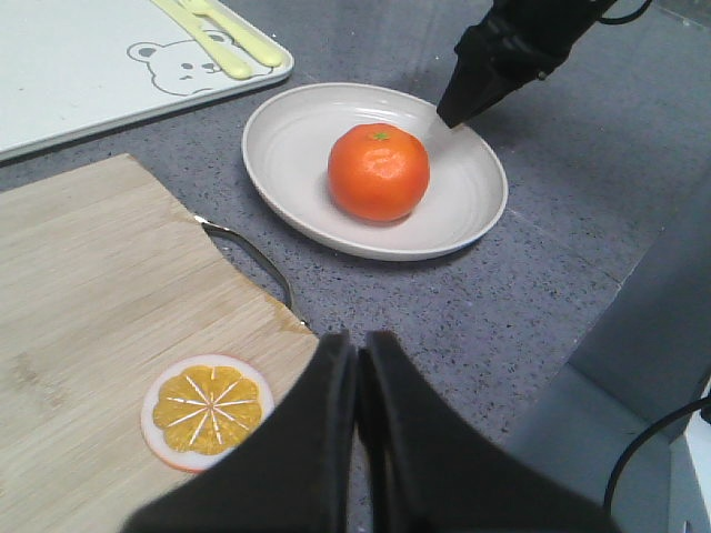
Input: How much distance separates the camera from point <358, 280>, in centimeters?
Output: About 35.1cm.
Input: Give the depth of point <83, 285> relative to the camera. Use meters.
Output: About 0.288m.
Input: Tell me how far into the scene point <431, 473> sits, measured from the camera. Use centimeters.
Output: About 6.7cm.
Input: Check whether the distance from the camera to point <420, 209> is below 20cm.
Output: No.
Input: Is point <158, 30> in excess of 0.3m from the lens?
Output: Yes.
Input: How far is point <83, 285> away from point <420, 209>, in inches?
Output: About 9.2in.
